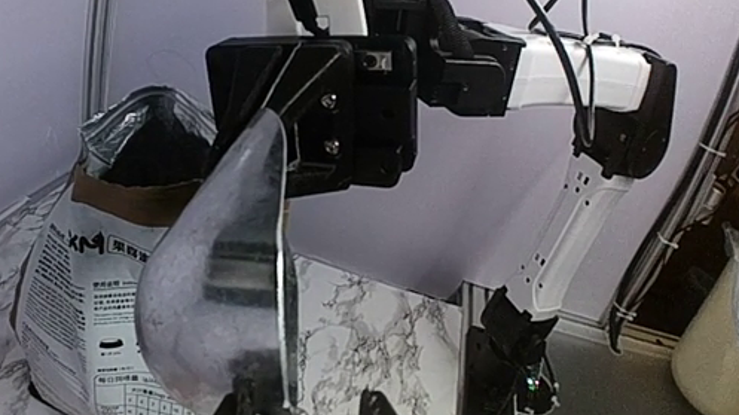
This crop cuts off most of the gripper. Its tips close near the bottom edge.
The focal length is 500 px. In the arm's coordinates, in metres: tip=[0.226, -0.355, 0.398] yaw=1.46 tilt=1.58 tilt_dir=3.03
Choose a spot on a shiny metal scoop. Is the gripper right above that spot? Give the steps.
Shiny metal scoop: at (217, 298)
Spot straight below the gripper: (305, 413)
Error right in the picture ≈ -0.021 m
Error up in the picture ≈ 0.017 m
Picture right, in the arm's axes = (cos(yaw), sin(yaw)) = (cos(1.46), sin(1.46)) = (0.111, 0.994)
Picture up, in the arm's axes = (-sin(yaw), cos(yaw)) = (-0.994, 0.111)
Move = error right * picture right + error up * picture up = -0.021 * (0.111, 0.994) + 0.017 * (-0.994, 0.111) = (-0.019, -0.019) m
Goal = tip + move = (0.226, -0.355) + (-0.019, -0.019) = (0.207, -0.374) m
Distance to move = sqrt((-0.019)^2 + (-0.019)^2) = 0.027 m
Lined up (within 0.02 m)? 0.027 >= 0.02, so no
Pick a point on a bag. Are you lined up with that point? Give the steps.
Bag: at (137, 173)
Spot straight below the gripper: (305, 413)
Error right in the picture ≈ -0.117 m
Error up in the picture ≈ 0.306 m
Picture right, in the arm's axes = (cos(yaw), sin(yaw)) = (cos(1.46), sin(1.46)) = (0.111, 0.994)
Picture up, in the arm's axes = (-sin(yaw), cos(yaw)) = (-0.994, 0.111)
Move = error right * picture right + error up * picture up = -0.117 * (0.111, 0.994) + 0.306 * (-0.994, 0.111) = (-0.317, -0.082) m
Goal = tip + move = (0.226, -0.355) + (-0.317, -0.082) = (-0.091, -0.437) m
Distance to move = sqrt((-0.317)^2 + (-0.082)^2) = 0.327 m
Lined up (within 0.02 m)? 0.327 >= 0.02, so no
